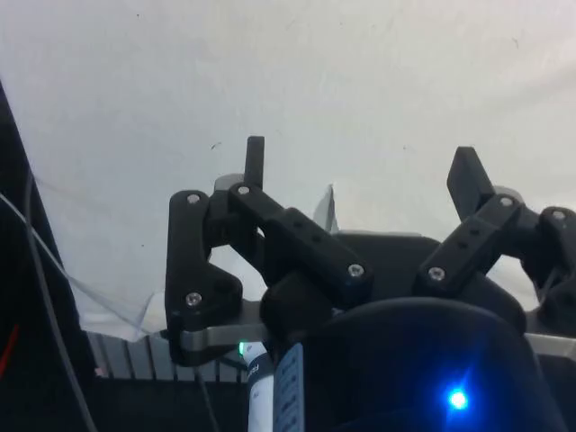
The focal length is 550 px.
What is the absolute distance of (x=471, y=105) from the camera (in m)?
0.620

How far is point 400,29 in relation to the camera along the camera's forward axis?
0.556m

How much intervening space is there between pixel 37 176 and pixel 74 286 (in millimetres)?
227

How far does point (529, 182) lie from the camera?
70.2 centimetres

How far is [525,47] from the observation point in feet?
1.870

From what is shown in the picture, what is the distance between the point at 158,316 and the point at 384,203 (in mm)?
429

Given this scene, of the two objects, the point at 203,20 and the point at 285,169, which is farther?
the point at 285,169

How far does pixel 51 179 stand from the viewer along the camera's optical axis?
0.699m

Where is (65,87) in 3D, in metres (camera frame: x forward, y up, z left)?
(0.604, 0.151, 0.245)

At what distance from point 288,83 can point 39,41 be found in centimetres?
25.9

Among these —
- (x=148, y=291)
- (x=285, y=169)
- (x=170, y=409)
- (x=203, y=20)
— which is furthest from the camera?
(x=170, y=409)

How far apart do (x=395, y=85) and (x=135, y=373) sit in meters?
0.755

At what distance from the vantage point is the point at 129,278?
2.769 feet

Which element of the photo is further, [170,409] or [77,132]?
[170,409]

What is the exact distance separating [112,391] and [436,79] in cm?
82.5

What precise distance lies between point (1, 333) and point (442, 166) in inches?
28.84

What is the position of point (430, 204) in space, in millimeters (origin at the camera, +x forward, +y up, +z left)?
(731, 28, -188)

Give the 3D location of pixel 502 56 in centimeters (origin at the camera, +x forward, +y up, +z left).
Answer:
(57.7, 17.7, -22.2)

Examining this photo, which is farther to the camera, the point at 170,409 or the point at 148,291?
the point at 170,409

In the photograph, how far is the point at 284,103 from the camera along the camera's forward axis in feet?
2.031

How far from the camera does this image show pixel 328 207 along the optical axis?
0.735m

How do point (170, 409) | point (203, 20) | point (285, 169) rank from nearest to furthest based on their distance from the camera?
point (203, 20) < point (285, 169) < point (170, 409)

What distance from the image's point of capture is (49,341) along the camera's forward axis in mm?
963
